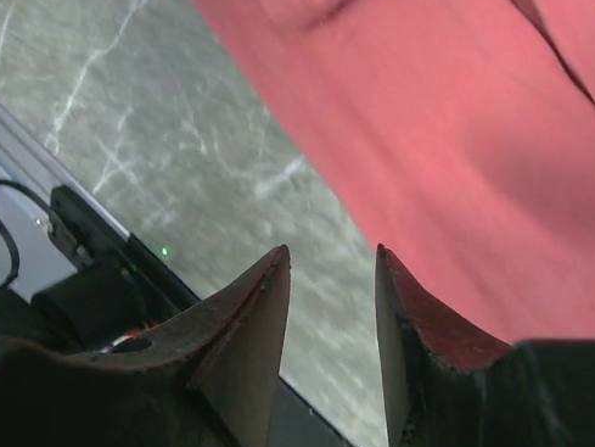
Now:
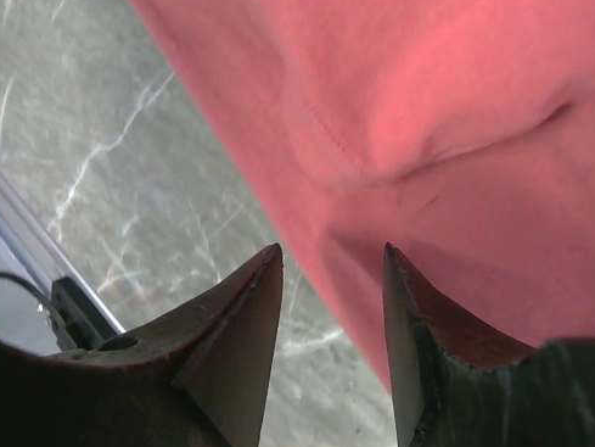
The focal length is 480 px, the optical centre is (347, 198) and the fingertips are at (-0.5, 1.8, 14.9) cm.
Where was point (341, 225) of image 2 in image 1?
[293, 61]
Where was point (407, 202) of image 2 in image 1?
[340, 35]
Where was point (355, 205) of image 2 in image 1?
[302, 42]
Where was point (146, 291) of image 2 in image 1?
[139, 178]
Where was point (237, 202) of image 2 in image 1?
[216, 73]
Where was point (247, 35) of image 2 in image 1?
out of view
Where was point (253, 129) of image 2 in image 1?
[229, 5]
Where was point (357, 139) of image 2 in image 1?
out of view
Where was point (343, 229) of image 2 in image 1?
[295, 64]
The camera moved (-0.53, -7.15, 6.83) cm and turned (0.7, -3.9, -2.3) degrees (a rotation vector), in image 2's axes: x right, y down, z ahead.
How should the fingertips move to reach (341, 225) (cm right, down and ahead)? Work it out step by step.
Match in image 1: (293, 61)
Lens distortion: small
Corrected for the turn = (293, 61) rotated by (-0.7, 3.9, 2.3) degrees = (331, 67)
Shift in y = 67 − 225 = -158 px
Pixels from centre = 67 − 198 = -131 px
Depth = (focal length × move down − pixels from centre × move ahead) / shift = (480 × (-7.15) − (-131) × 6.83) / (-158) = (-3432 − (-894.73)) / (-158) = -2537.27 / (-158) = 16.1 cm
Right of the camera = (x − centre x) × depth / focal length = (341 − 347) × 16.1 / 480 = -0.2 cm
Down from the camera = (y − centre y) × depth / focal length = (225 − 198) × 16.1 / 480 = 0.9 cm
Offset = (right, down, depth) − fingertips = (-0.2, 0.9, 16.1) − (-0.5, 1.8, 14.9) = (0.3, -0.9, 1.2) cm
Between the fingers? maybe
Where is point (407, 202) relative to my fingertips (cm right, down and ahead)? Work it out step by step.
Match in image 1: (340, 35)
Lens distortion: small
Corrected for the turn = (340, 35) rotated by (-0.7, 3.9, 2.3) degrees = (379, 42)
Shift in y = 42 − 202 = -160 px
Pixels from centre = 42 − 198 = -156 px
Depth = (focal length × move down − pixels from centre × move ahead) / shift = (480 × (-7.15) − (-156) × 6.83) / (-160) = (-3432 − (-1065.48)) / (-160) = -2366.52 / (-160) = 14.8 cm
Right of the camera = (x − centre x) × depth / focal length = (407 − 347) × 14.8 / 480 = 1.9 cm
Down from the camera = (y − centre y) × depth / focal length = (202 − 198) × 14.8 / 480 = 0.1 cm
Offset = (right, down, depth) − fingertips = (1.9, 0.1, 14.8) − (-0.5, 1.8, 14.9) = (2.4, -1.7, -0.1) cm
Between the fingers? maybe
